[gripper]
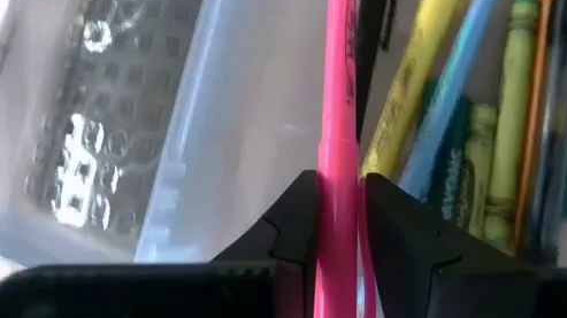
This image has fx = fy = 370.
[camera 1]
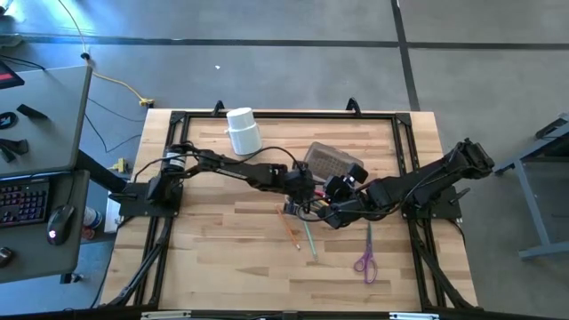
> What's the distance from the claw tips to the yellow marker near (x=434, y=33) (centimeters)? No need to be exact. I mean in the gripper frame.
6
